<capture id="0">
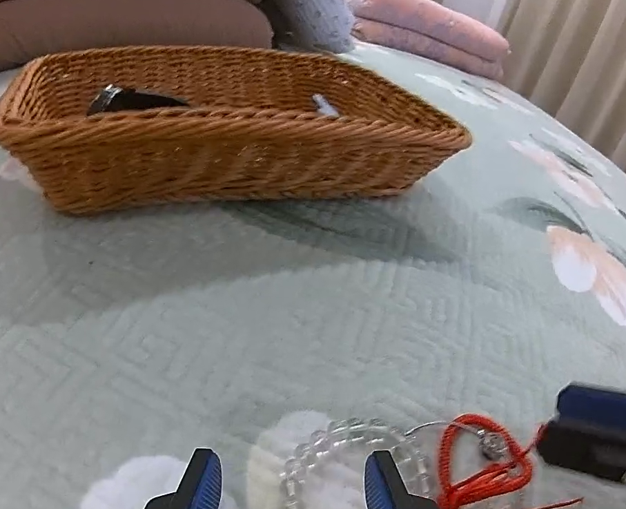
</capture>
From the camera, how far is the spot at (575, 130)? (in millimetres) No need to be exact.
Roughly 1636 mm.
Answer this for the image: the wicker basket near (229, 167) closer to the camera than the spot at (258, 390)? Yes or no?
no
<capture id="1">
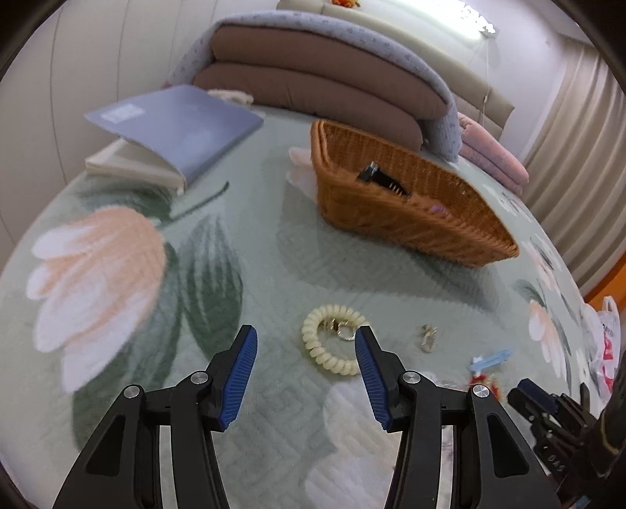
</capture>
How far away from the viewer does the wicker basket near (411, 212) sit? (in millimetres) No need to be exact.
Roughly 180 mm from the viewpoint.
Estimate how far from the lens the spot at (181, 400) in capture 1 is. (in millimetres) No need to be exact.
Roughly 62 mm.
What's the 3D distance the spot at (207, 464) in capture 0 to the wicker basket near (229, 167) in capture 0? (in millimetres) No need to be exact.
Approximately 154 mm.
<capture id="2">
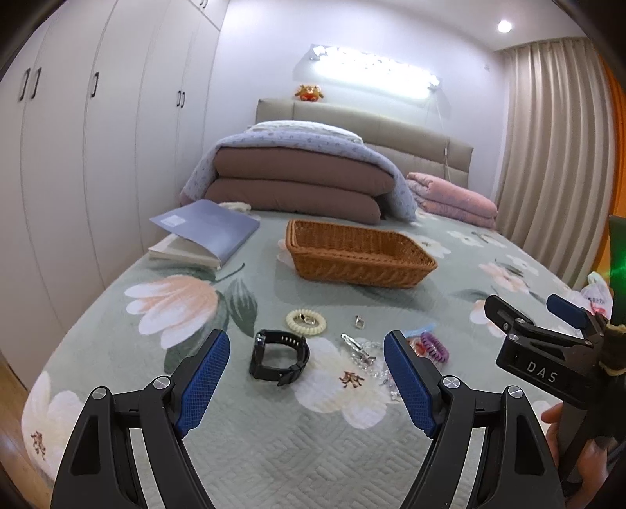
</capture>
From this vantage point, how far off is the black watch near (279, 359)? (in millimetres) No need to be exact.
Maybe 265 mm.
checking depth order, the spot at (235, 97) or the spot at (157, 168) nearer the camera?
That's the spot at (157, 168).
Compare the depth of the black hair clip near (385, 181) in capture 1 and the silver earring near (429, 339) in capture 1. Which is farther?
That would be the black hair clip.
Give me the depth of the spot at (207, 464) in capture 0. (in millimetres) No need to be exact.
102 mm, roughly.
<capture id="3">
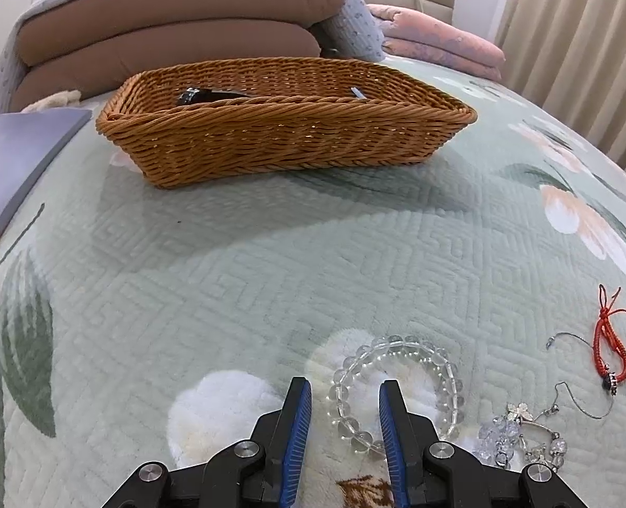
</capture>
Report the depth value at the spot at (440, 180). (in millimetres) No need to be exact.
About 261 mm from the camera.
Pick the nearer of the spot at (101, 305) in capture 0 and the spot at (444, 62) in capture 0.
The spot at (101, 305) in capture 0, by the look of it.
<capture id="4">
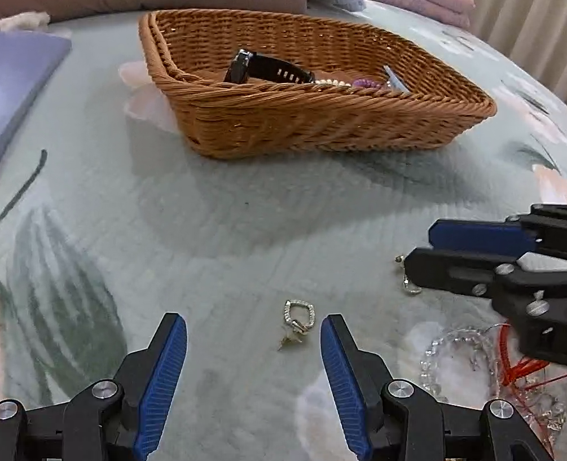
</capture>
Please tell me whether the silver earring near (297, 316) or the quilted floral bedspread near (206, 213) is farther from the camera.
The quilted floral bedspread is the more distant one.
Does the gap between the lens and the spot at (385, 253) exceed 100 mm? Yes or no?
yes
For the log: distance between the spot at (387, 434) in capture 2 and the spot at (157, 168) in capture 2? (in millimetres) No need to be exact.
Roughly 1704 mm in a straight line.
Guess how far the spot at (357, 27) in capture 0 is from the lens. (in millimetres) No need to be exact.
I'd say 1192 mm.
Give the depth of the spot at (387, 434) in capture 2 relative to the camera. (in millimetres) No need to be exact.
Maybe 189 mm.
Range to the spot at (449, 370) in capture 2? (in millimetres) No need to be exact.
The spot at (449, 370) in capture 2 sits about 265 mm away.
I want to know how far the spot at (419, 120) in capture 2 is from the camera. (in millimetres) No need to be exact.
Roughly 1679 mm.
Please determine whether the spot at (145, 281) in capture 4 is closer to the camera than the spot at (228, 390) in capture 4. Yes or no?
no
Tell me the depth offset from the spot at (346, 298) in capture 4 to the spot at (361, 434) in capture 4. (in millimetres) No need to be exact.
-104 mm, approximately.
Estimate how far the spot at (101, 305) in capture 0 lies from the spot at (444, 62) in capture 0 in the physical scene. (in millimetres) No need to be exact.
Just about 1429 mm.
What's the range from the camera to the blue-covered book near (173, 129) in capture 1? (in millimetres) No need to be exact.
Around 220 mm.
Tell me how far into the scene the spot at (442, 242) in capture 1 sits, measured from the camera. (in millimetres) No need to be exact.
Around 221 mm.
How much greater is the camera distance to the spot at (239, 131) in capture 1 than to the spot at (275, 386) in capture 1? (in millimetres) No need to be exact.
175 mm behind.
